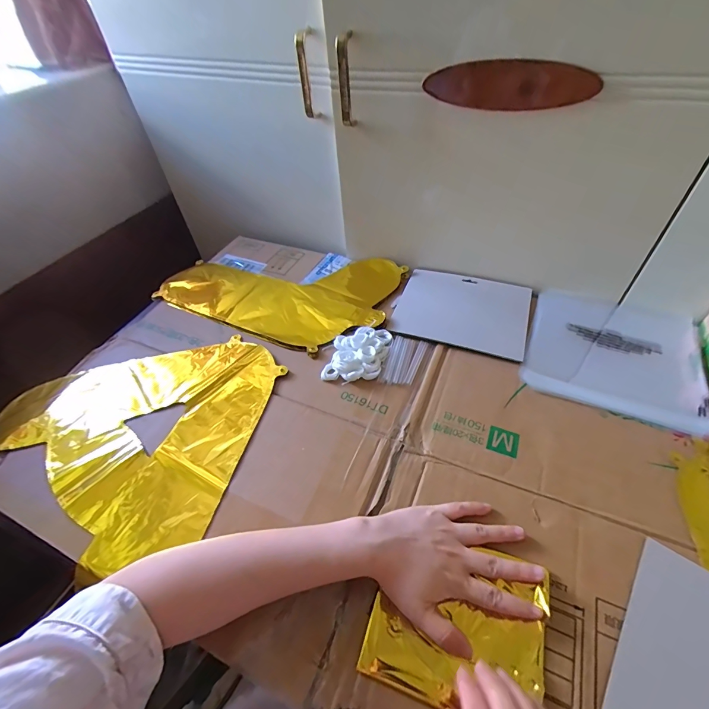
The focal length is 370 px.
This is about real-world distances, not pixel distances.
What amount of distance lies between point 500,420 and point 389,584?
231mm

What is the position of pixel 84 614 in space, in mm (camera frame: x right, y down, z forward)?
(-190, 183, 258)

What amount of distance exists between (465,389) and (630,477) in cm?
19.4

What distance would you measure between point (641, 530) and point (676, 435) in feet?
0.445

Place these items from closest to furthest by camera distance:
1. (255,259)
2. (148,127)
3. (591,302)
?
(591,302) → (255,259) → (148,127)

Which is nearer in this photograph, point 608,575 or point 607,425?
point 608,575

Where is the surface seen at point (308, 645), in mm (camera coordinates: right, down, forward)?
(-40, 254, 321)

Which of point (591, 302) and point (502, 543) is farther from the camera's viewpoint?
point (591, 302)

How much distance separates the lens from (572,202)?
1.992 ft

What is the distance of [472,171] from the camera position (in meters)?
0.606

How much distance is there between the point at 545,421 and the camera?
441mm

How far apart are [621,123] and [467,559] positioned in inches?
25.44

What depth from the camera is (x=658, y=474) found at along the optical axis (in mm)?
395

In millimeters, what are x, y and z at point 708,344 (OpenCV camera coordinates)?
(478, -14, 497)

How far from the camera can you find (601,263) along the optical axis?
0.607 m

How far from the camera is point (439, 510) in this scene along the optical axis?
36.5 cm

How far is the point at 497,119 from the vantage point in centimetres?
56.7

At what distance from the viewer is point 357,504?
390 millimetres

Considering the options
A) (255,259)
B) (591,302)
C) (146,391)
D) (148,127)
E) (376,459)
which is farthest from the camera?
(148,127)

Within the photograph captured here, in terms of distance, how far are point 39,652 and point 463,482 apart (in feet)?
1.188

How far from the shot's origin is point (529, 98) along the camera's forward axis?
42.7 cm

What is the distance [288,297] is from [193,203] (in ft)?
1.967

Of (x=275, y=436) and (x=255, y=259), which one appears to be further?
(x=255, y=259)
